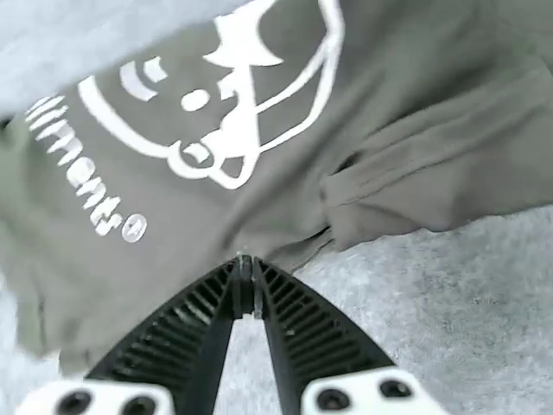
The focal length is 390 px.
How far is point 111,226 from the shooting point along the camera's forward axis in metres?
0.246

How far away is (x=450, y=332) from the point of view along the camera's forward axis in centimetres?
23.9

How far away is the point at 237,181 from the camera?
0.760ft

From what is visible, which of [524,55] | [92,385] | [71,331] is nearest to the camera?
[92,385]

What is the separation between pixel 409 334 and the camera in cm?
24.2

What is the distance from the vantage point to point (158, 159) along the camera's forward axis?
0.770 ft

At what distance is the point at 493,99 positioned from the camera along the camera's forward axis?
0.694ft

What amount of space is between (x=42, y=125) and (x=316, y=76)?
165mm

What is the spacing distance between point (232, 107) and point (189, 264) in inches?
3.93

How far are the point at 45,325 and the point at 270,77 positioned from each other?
0.217 metres

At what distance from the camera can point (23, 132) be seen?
23.9cm

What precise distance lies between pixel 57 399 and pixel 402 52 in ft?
0.684

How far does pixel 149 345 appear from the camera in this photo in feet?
0.295

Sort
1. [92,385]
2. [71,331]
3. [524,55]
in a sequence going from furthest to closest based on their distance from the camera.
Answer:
[71,331], [524,55], [92,385]

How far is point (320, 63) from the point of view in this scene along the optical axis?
0.214m

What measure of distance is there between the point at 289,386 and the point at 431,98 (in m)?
0.182

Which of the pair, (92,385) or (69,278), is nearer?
(92,385)

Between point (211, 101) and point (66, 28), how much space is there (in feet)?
0.305

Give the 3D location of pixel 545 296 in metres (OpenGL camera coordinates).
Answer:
(0.164, -0.055, -0.230)

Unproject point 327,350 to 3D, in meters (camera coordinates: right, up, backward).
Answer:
(0.013, -0.033, -0.087)

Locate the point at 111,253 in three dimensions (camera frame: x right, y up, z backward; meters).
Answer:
(-0.098, -0.032, -0.249)

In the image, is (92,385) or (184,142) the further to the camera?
(184,142)
